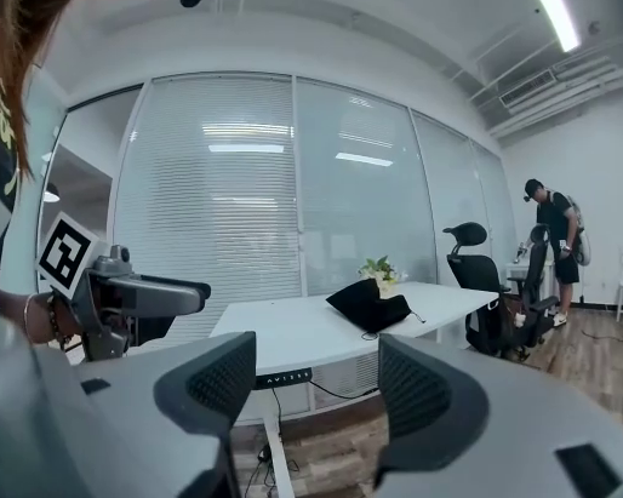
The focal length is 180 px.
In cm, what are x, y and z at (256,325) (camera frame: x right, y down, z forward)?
(-18.8, 26.0, 58.5)

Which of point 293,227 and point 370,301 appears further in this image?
point 293,227

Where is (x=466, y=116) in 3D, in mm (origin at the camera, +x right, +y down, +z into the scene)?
(2120, -1821, 1701)

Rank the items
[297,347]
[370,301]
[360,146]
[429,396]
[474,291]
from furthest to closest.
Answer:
[360,146], [474,291], [370,301], [297,347], [429,396]

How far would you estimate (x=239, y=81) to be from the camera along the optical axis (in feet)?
3.277

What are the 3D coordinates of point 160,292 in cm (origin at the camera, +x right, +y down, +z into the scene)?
(-13.7, 4.0, 13.8)

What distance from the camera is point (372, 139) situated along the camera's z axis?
4.044 feet

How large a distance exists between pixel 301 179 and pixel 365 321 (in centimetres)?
86.9

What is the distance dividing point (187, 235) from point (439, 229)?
1.795m

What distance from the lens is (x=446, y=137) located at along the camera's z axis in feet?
5.038

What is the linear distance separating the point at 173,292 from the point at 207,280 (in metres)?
0.859

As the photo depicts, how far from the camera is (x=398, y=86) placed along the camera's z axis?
1.372 metres

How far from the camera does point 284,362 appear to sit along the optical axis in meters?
0.360

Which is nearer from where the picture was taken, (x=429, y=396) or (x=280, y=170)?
(x=429, y=396)

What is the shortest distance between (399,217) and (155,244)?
1.551 m

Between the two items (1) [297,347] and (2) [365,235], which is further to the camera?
(2) [365,235]

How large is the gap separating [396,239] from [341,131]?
0.872 meters

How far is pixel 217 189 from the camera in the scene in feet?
3.058

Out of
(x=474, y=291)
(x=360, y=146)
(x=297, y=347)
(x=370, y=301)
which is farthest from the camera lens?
(x=360, y=146)

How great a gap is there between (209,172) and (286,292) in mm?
813

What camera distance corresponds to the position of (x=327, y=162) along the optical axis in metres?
1.118

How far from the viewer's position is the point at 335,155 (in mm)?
1136

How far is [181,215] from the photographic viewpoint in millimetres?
872
